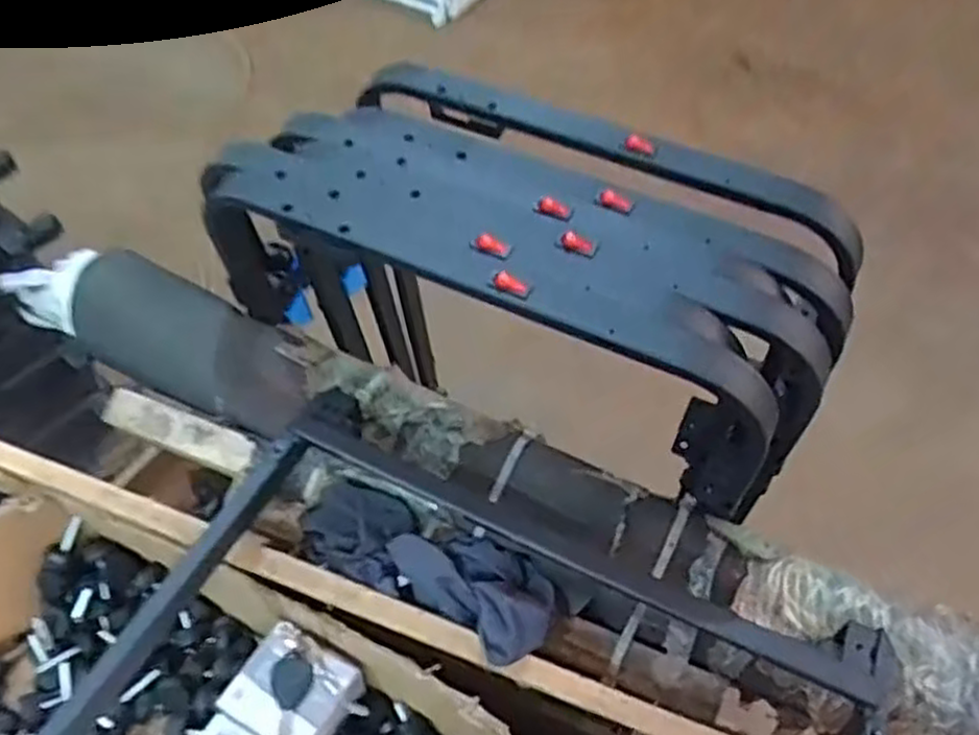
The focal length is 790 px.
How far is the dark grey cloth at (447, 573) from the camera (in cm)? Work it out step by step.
Endpoints: (315, 502), (548, 635)
Actual size ≈ 21.9 cm
Apparent size = √((548 − 315)² + (635 − 502)²) = 268 px
Depth = focal length × actual size ÷ apparent size = 790 × 21.9 ÷ 268 = 64.6 cm
